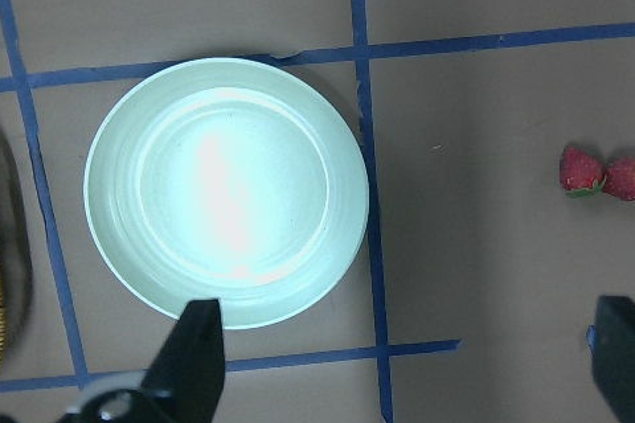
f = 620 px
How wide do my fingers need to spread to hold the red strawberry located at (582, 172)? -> 2.9 cm
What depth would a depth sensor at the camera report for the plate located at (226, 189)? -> 44.9 cm
